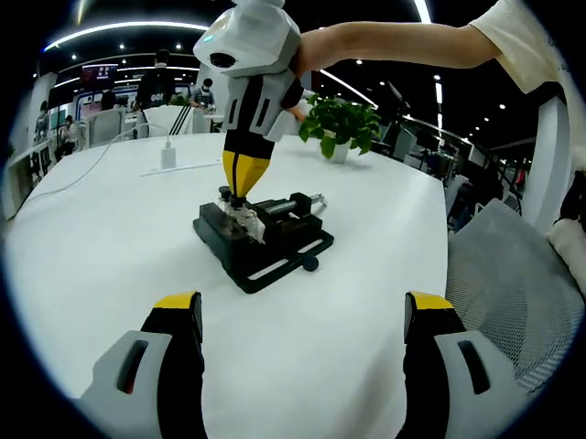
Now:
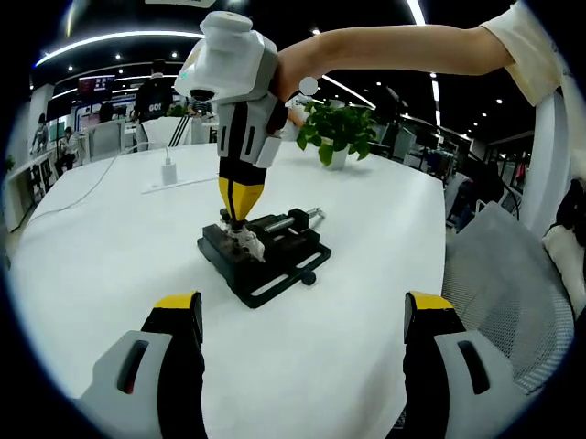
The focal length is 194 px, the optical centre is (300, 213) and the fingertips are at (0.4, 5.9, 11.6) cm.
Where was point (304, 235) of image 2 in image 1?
[306, 220]
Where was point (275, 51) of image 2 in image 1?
[298, 32]
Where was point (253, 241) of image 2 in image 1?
[253, 220]
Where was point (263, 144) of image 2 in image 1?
[276, 117]
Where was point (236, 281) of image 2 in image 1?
[233, 263]
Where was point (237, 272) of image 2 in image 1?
[234, 252]
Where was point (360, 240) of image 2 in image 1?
[362, 231]
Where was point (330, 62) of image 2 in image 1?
[345, 51]
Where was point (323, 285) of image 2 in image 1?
[325, 272]
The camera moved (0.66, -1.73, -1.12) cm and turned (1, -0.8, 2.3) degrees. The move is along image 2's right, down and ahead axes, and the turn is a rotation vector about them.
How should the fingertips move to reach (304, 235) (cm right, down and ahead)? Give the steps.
Same point in image 1: (306, 220)
Lens distortion: small
Corrected for the turn = (306, 220) rotated by (-1, 0.8, -2.3) degrees = (309, 223)
Disparity in y = 223 - 235 = -12 px
Pixels from centre = 223 - 213 = 10 px
Depth = (focal length * move down - pixels from centre * move ahead) / disparity = (194 * (-1.73) - 10 * (-1.12)) / (-12) = (-335.62 - (-11.2)) / (-12) = -324.42 / (-12) = 27.0 cm
Right of the camera = (x - centre x) * depth / focal length = (304 - 300) * 27.0 / 194 = 0.6 cm
Down from the camera = (y - centre y) * depth / focal length = (235 - 213) * 27.0 / 194 = 3.1 cm
From the fingertips = (right, down, depth) - fingertips = (0.6, 3.1, 27.0) - (0.4, 5.9, 11.6) = (0.2, -2.8, 15.4) cm
Between the fingers? no
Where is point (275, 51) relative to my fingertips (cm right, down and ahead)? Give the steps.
Same point in image 1: (298, 32)
Lens distortion: too large to triangulate
Depth by eye: about 12.4 cm
Right of the camera: about -2.2 cm
Down from the camera: about -14.1 cm
From the fingertips = (right, down, depth) - fingertips = (-2.2, -14.1, 12.4) - (0.4, 5.9, 11.6) = (-2.6, -20.0, 0.8) cm
Between the fingers? no
